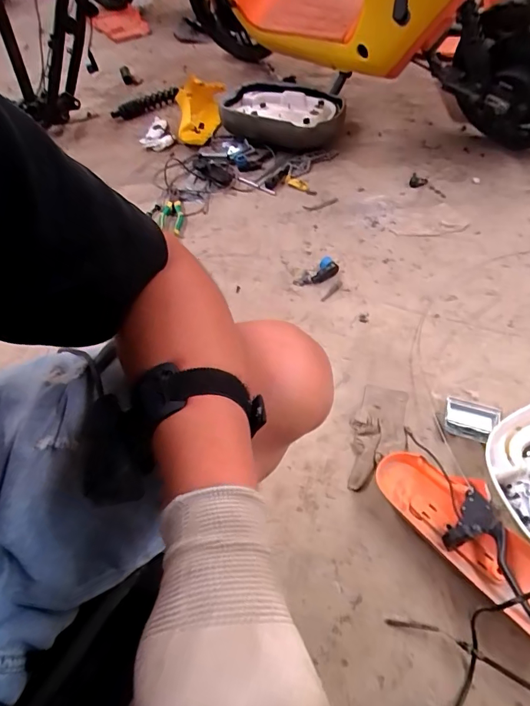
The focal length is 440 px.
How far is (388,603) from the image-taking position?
0.62 m

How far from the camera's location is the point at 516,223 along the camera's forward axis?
1124mm

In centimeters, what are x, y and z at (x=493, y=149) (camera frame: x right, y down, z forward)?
(67.9, -60.6, 131.2)

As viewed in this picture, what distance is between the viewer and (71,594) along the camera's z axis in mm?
379

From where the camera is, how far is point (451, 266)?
1029mm

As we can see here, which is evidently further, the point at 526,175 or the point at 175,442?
the point at 526,175

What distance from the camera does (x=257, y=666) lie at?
0.515ft

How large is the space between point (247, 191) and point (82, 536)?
3.546 feet

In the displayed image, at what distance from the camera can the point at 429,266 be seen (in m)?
1.03

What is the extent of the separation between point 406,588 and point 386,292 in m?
0.60

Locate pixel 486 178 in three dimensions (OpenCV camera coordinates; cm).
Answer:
(62.6, -49.4, 125.1)

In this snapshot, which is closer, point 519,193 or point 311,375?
point 311,375

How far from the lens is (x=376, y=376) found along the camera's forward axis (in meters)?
0.86

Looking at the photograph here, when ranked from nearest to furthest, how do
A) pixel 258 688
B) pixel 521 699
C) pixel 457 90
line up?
pixel 258 688 < pixel 521 699 < pixel 457 90

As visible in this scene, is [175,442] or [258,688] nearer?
[258,688]

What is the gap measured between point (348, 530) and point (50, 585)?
1.514ft

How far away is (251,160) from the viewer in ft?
4.35

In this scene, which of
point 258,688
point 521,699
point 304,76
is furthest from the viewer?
point 304,76

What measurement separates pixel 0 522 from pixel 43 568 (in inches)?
2.13

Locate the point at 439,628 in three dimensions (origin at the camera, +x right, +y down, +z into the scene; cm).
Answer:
(23.2, 36.8, 58.9)

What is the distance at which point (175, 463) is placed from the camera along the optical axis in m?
0.24

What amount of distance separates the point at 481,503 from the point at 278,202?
90.3 centimetres

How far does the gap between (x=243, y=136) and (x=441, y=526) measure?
1193 millimetres
